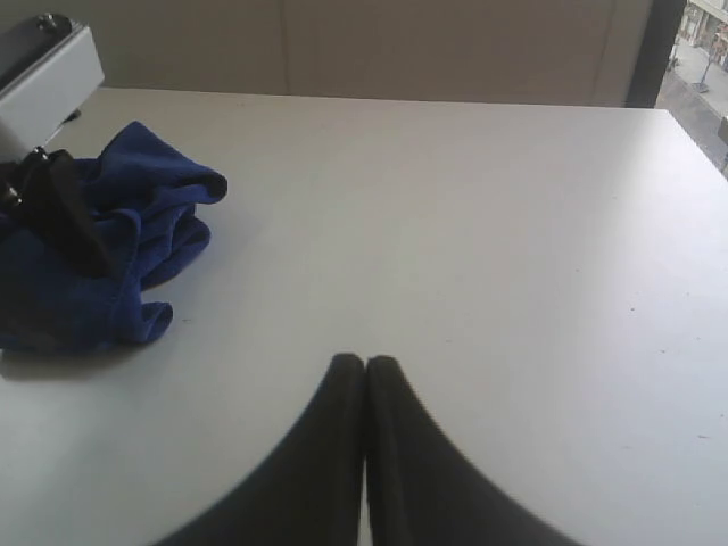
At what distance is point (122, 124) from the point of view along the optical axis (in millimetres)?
658

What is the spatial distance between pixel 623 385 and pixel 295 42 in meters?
0.82

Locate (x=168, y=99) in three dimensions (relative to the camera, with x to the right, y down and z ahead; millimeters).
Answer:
(-250, -193, 729)

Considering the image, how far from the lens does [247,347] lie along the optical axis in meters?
0.36

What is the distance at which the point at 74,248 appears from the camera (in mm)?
322

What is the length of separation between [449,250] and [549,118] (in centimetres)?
30.1

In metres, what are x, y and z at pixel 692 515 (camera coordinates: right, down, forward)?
(0.155, 0.126, 0.265)

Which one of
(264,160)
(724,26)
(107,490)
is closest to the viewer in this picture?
(107,490)

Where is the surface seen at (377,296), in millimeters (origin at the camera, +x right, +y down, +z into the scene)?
(10, 34, 400)

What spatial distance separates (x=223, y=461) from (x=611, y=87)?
98.3cm

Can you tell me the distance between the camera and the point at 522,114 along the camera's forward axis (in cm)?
66.7

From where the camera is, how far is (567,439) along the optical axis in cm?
30.1

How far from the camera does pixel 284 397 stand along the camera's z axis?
32.7cm

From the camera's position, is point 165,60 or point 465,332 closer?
point 465,332

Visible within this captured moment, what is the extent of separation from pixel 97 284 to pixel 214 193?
12.0cm

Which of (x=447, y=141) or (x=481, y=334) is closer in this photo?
(x=481, y=334)

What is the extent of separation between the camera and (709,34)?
239.1 cm

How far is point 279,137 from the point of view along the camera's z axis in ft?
2.06

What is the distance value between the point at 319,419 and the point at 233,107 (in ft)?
2.18

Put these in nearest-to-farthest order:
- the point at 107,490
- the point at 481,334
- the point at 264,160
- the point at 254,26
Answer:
1. the point at 107,490
2. the point at 481,334
3. the point at 264,160
4. the point at 254,26

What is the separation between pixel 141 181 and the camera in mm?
396

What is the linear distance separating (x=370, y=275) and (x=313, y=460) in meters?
0.34
